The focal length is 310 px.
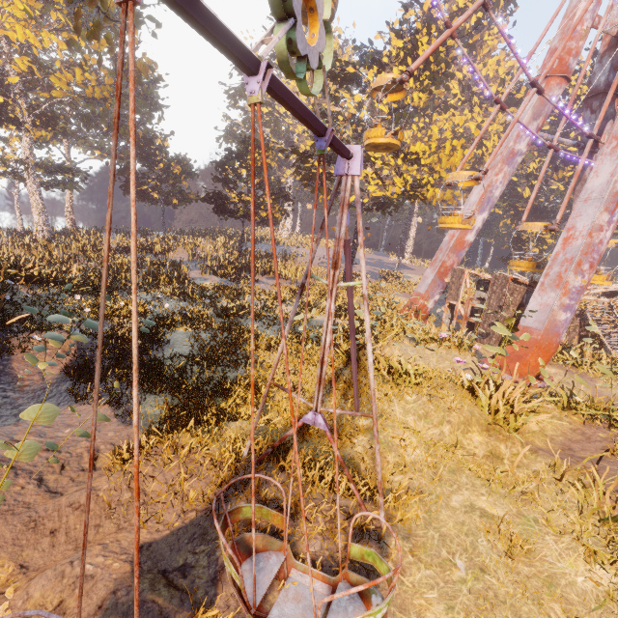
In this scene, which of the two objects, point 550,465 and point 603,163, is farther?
point 603,163

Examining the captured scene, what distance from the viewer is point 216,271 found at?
27594 mm

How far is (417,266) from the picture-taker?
170 ft

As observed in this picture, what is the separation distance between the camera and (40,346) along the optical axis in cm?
912

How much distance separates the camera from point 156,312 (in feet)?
50.7

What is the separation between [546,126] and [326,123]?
35163 mm

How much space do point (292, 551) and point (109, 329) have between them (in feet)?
34.1

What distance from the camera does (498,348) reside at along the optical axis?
30.3 ft

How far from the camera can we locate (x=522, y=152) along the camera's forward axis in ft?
61.6

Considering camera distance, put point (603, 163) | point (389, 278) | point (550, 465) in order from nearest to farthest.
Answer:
point (550, 465)
point (603, 163)
point (389, 278)

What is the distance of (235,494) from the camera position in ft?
19.0

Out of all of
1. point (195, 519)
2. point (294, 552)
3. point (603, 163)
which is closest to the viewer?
point (294, 552)

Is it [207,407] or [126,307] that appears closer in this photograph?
[207,407]

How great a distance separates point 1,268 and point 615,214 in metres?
25.9

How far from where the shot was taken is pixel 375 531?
534 centimetres

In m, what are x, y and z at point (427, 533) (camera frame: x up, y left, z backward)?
(-3.91, -2.06, -5.38)

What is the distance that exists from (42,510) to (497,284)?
18063 millimetres

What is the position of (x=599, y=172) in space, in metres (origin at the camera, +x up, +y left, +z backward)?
(5.82, -12.35, -13.16)

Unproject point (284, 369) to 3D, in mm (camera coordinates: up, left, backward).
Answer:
(-2165, 883, -11086)

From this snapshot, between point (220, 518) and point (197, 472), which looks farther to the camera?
point (197, 472)

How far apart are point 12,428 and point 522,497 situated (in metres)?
11.3

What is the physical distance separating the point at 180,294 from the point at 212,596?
16.2m

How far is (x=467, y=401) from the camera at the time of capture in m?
8.73
